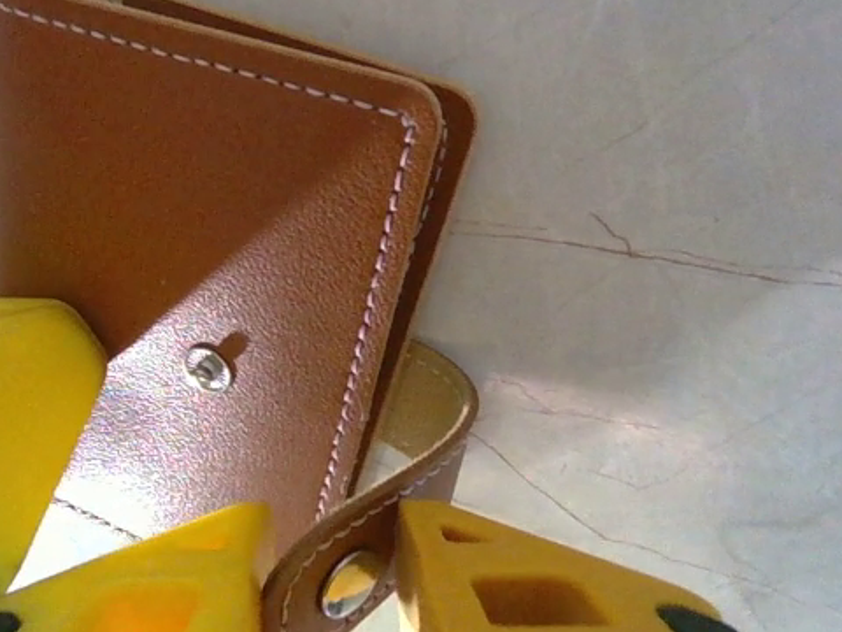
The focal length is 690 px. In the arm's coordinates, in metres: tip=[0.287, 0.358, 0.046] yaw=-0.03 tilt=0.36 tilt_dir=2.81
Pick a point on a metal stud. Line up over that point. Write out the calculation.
Metal stud: at (213, 367)
Spot straight below the gripper: (332, 539)
Error right in the image ≈ -0.024 m
Error up in the image ≈ 0.015 m
Image right, in the arm's axes = (cos(yaw), sin(yaw)) = (cos(-0.03), sin(-0.03)) = (1.000, -0.030)
Image up, in the arm's axes = (-sin(yaw), cos(yaw)) = (0.030, 1.000)
Move = error right · image right + error up · image up = -0.024 · (1.000, -0.030) + 0.015 · (0.030, 1.000) = (-0.024, 0.016) m
New position = tip + move = (0.287, 0.358) + (-0.024, 0.016) = (0.263, 0.374) m
Distance to move = √((-0.024)² + 0.016²) = 0.029 m
Already lined up (within 0.02 m)? 0.029 ≥ 0.02, so no
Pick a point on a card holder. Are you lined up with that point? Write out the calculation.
Card holder: at (190, 172)
Spot straight below the gripper: (332, 539)
Error right in the image ≈ -0.023 m
Error up in the image ≈ 0.046 m
Image right, in the arm's axes = (cos(yaw), sin(yaw)) = (cos(-0.03), sin(-0.03)) = (1.000, -0.030)
Image up, in the arm's axes = (-sin(yaw), cos(yaw)) = (0.030, 1.000)
Move = error right · image right + error up · image up = -0.023 · (1.000, -0.030) + 0.046 · (0.030, 1.000) = (-0.022, 0.047) m
New position = tip + move = (0.287, 0.358) + (-0.022, 0.047) = (0.265, 0.405) m
Distance to move = √((-0.022)² + 0.047²) = 0.052 m
Lined up (within 0.02 m)? 0.052 ≥ 0.02, so no
